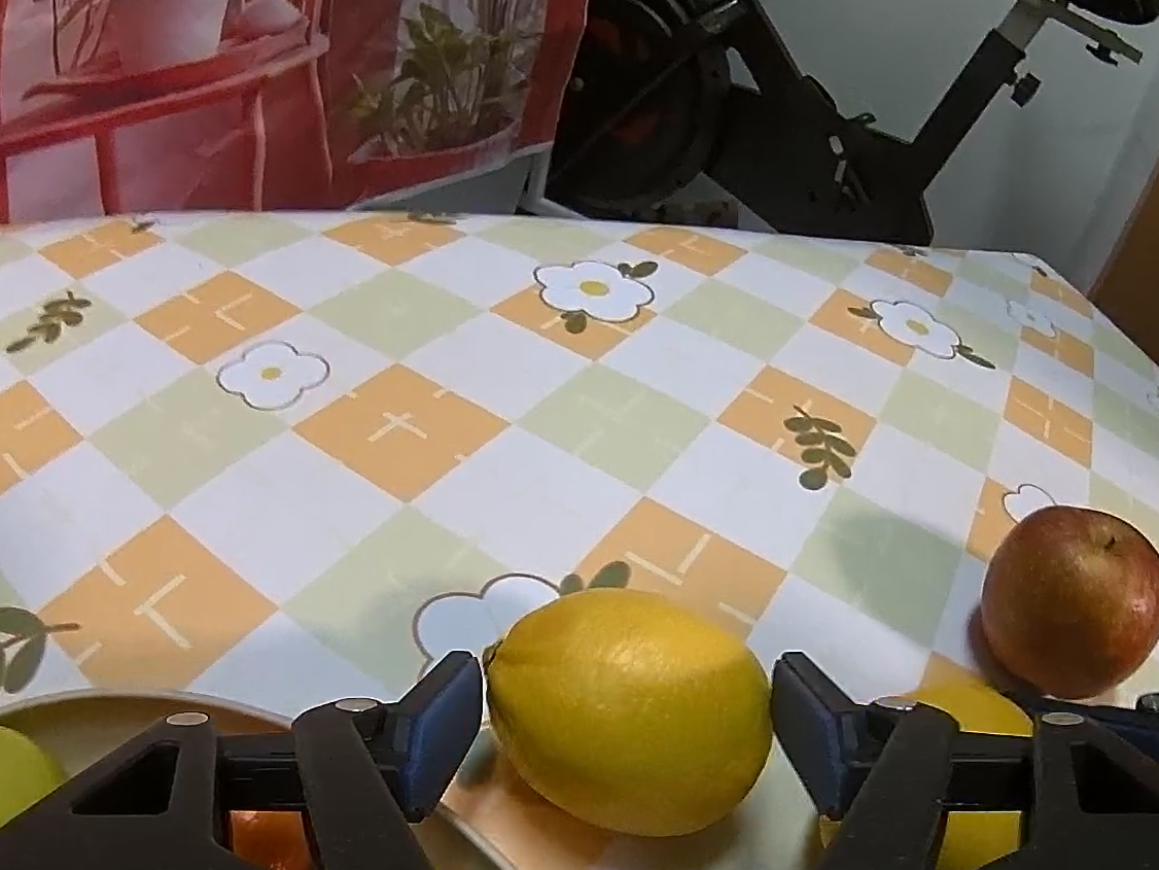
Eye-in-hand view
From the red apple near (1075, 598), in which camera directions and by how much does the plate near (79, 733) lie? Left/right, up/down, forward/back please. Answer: 25.8 cm left / 2.3 cm down / 6.2 cm back.
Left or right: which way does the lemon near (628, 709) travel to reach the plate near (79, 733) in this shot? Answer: Left.
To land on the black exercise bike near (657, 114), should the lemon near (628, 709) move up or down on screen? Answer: Up.
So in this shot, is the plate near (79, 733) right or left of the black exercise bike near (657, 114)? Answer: Left.
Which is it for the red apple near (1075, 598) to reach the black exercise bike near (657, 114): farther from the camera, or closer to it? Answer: Farther.
